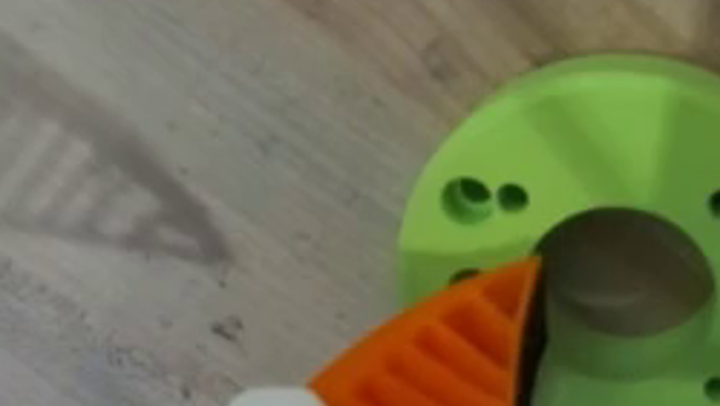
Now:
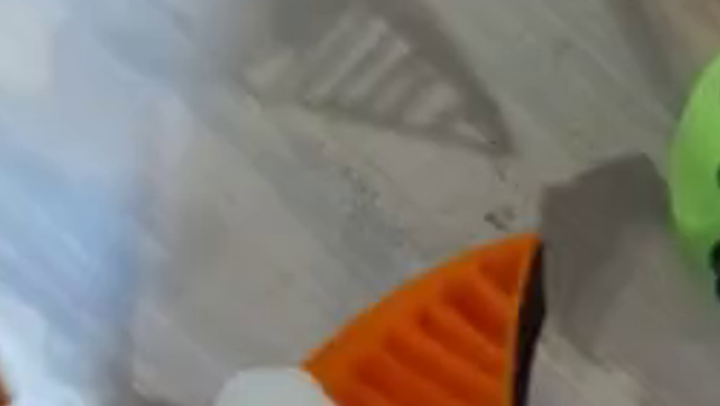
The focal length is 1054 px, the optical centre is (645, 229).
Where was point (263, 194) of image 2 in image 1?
out of view
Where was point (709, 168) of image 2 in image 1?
[437, 282]
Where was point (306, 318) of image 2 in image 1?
out of view
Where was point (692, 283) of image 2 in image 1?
hidden
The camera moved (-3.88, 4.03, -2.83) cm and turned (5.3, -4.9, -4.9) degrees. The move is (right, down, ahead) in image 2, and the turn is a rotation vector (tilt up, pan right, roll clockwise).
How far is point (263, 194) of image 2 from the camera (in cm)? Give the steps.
In image 1: out of view, so can't triangulate
Depth ≈ 28.2 cm
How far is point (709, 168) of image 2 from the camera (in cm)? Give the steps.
In image 1: (437, 282)
Lens distortion: small
With the camera's turn undone = (437, 282) rotated by (-5.3, 4.9, 4.9) degrees = (520, 365)
Parallax in y = 365 - 168 = 197 px
Pixels from centre = 365 - 229 = 136 px
Depth = (focal length × move down - pixels from centre × move ahead) / parallax = (1054 × 4.03 - 136 × (-2.83)) / 197 = (4247.62 - (-384.88)) / 197 = 4632.5 / 197 = 23.5 cm
